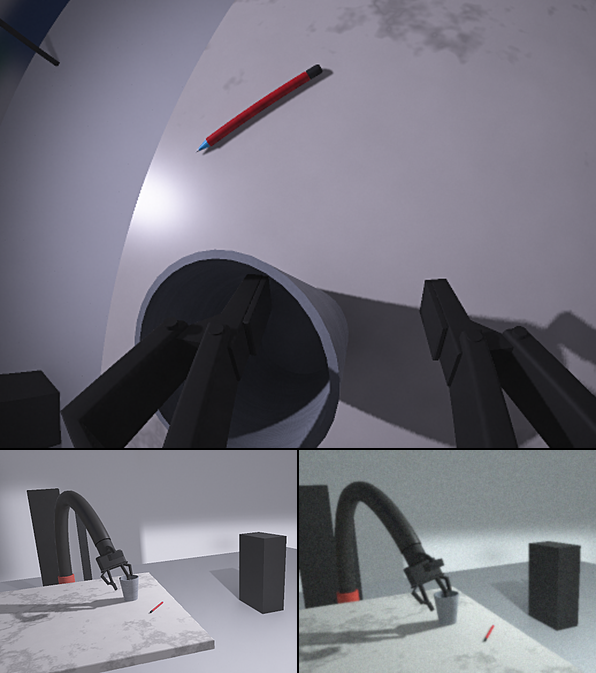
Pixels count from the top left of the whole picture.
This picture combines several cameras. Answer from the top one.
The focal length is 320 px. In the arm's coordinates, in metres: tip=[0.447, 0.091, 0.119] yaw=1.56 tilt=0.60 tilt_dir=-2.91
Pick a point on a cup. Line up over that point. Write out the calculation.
Cup: pixel (278, 364)
Where the gripper would land, going straight down: (365, 289)
Error right in the image ≈ -0.050 m
Error up in the image ≈ -0.049 m
Image right, in the arm's axes = (cos(yaw), sin(yaw)) = (cos(1.56), sin(1.56)) = (0.011, 1.000)
Image up, in the arm's axes = (-sin(yaw), cos(yaw)) = (-1.000, 0.011)
Move = error right × image right + error up × image up = -0.050 × (0.011, 1.000) + (-0.049) × (-1.000, 0.011) = (0.048, -0.051) m
Goal = tip + move = (0.447, 0.091) + (0.048, -0.051) = (0.495, 0.040) m
Length of the move = √(0.048² + (-0.051)²) = 0.070 m
Already lined up (within 0.02 m)? 0.070 ≥ 0.02, so no
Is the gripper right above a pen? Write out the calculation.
Pen: pixel (260, 106)
Where the gripper would land, going straight down: (365, 289)
Error right in the image ≈ -0.075 m
Error up in the image ≈ 0.122 m
Image right, in the arm's axes = (cos(yaw), sin(yaw)) = (cos(1.56), sin(1.56)) = (0.011, 1.000)
Image up, in the arm's axes = (-sin(yaw), cos(yaw)) = (-1.000, 0.011)
Move = error right × image right + error up × image up = -0.075 × (0.011, 1.000) + 0.122 × (-1.000, 0.011) = (-0.123, -0.074) m
Goal = tip + move = (0.447, 0.091) + (-0.123, -0.074) = (0.324, 0.017) m
Length of the move = √((-0.123)² + (-0.074)²) = 0.144 m
Lined up (within 0.02 m)? 0.144 ≥ 0.02, so no
